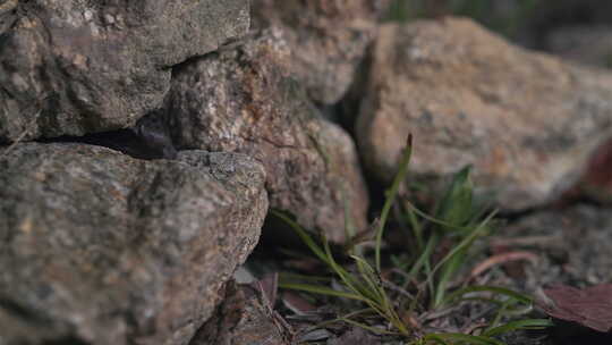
[request] I'd like the real length of the rock seen at x=268, y=132, please. I need it in millimetres. Tell me briefly.
[reply] Estimated 173 mm.
[request] Let me know the depth of the rock seen at x=268, y=132. I need it in millimetres. Answer in a sentence.
[reply] Its depth is about 615 mm.
[request] To pick up the green grass blade seen at x=392, y=198, how wide is it across, in millimetres? Answer in a sentence.
[reply] I'd estimate 6 mm.
